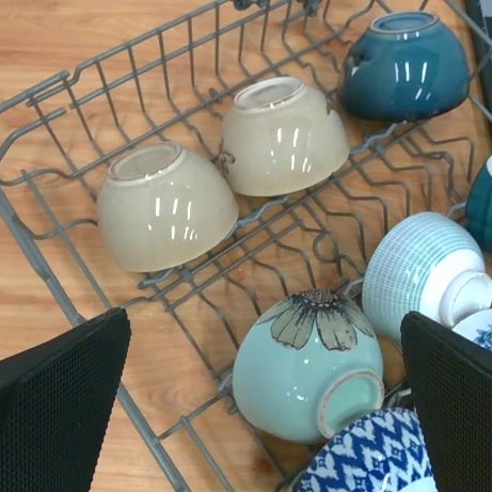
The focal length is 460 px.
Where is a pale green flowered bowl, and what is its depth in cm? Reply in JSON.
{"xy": [307, 384], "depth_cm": 29.5}
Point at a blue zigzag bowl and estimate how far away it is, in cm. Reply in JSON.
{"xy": [367, 475], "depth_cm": 28.0}
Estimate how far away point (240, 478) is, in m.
0.36
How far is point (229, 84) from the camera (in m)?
0.48
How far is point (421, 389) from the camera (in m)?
0.13
